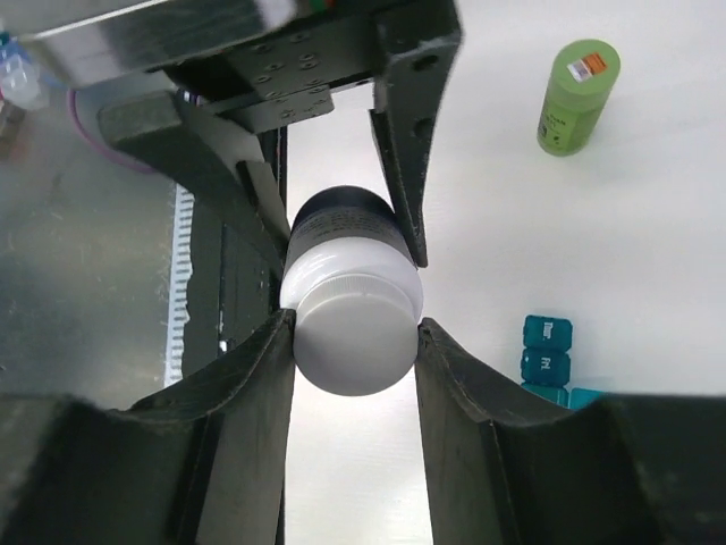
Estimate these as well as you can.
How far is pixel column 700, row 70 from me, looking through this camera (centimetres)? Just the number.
42.3
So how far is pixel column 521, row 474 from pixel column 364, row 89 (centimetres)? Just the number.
51.5
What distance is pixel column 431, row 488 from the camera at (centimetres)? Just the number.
11.2
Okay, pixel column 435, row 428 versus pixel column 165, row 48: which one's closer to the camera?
pixel column 165, row 48
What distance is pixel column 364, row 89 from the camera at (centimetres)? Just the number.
51.1
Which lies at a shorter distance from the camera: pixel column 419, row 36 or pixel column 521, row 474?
pixel column 521, row 474
